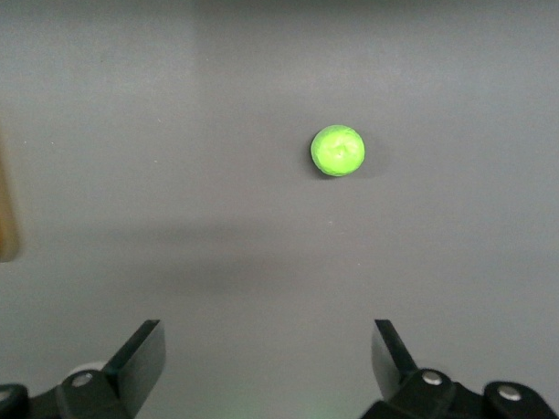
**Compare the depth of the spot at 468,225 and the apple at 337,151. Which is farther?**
spot at 468,225

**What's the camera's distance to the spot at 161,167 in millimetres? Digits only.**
548

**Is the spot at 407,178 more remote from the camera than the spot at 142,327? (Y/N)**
Y

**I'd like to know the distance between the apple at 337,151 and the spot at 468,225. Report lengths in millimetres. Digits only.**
256

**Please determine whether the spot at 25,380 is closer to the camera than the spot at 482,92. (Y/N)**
N

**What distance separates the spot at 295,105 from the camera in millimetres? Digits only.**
521

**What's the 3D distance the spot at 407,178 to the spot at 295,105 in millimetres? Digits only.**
204

